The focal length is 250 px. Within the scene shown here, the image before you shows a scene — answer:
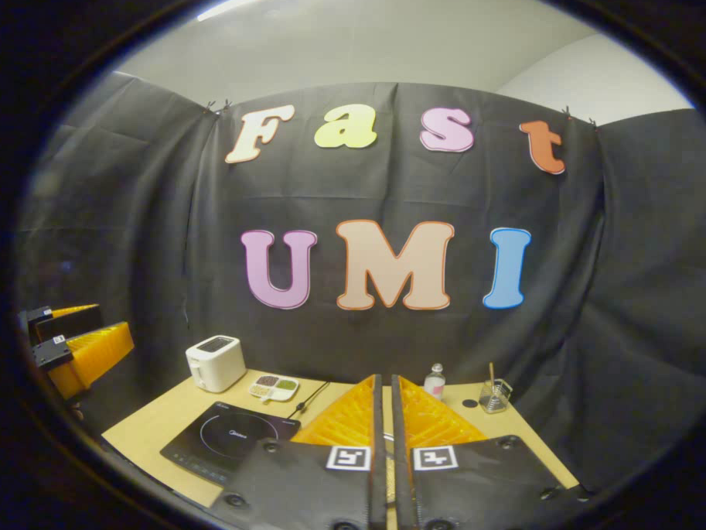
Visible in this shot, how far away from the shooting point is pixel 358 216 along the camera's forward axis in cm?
76.4

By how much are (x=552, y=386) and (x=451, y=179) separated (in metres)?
1.058

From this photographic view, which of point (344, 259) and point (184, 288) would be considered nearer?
point (344, 259)

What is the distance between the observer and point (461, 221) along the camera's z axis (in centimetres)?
70.9

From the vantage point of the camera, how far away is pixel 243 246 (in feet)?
2.744

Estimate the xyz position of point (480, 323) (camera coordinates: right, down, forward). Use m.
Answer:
(0.421, 0.220, 0.723)

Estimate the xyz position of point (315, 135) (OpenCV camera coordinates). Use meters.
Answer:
(-0.153, -0.530, 0.781)

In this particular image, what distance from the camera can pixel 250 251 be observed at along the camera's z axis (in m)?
0.813

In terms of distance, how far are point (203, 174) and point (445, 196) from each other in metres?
1.004

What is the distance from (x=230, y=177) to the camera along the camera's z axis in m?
0.854

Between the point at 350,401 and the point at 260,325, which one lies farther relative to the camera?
the point at 260,325

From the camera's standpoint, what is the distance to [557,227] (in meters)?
0.645

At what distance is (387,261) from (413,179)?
31.1 centimetres

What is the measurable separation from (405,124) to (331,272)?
0.638 metres

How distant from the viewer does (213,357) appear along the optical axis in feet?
2.052

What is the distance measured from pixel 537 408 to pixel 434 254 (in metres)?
0.946

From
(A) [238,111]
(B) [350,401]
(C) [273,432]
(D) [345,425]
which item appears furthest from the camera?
(A) [238,111]

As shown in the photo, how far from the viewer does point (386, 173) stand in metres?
0.743

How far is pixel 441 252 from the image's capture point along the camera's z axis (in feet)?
2.378

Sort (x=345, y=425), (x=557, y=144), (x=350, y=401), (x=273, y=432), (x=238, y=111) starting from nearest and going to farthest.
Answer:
(x=345, y=425), (x=350, y=401), (x=273, y=432), (x=557, y=144), (x=238, y=111)

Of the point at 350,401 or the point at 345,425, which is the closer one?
the point at 345,425

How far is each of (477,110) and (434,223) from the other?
564 millimetres

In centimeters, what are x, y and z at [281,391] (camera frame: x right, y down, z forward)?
(-24.1, 44.9, 67.0)
